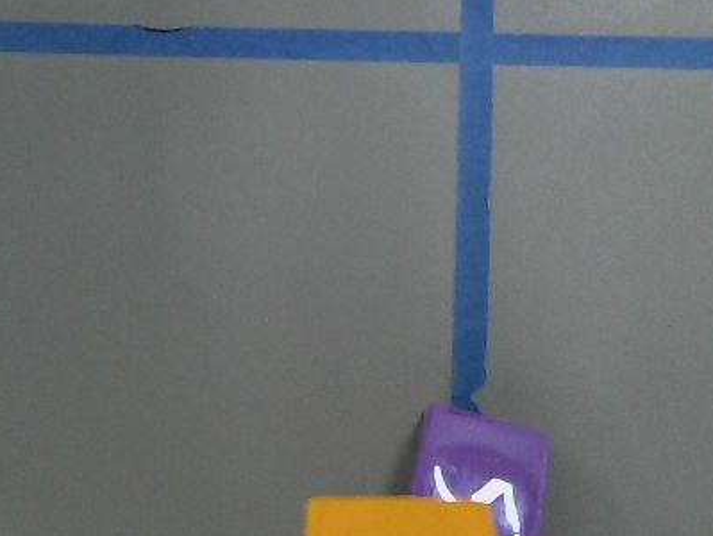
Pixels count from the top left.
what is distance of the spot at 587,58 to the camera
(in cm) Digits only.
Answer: 25.1
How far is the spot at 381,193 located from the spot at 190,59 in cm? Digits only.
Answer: 7.2
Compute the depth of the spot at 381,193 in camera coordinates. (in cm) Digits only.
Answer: 24.4
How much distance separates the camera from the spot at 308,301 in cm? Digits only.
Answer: 23.7
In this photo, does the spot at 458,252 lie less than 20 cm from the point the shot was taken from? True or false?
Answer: false
